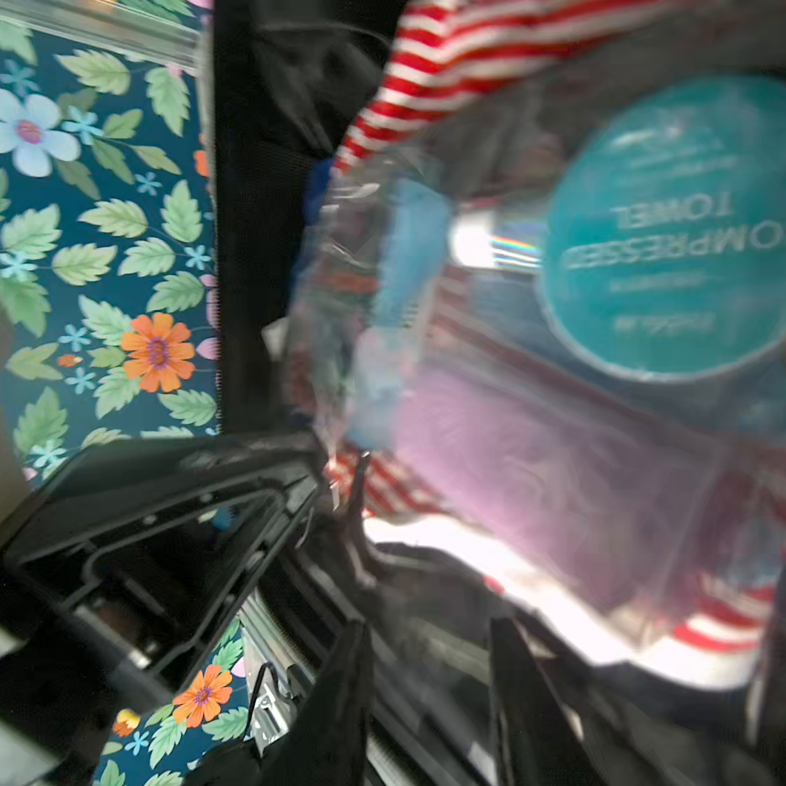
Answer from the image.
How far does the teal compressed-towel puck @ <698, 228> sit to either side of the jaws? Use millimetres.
Roughly 57 mm to the right.

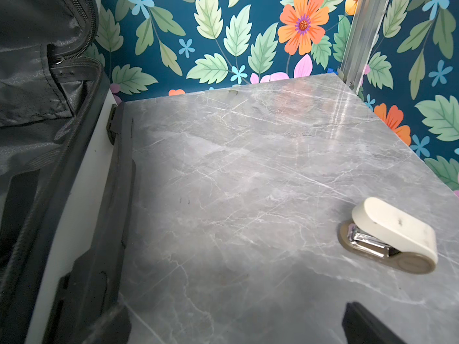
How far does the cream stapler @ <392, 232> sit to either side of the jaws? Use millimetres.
Roughly 116 mm to the right.

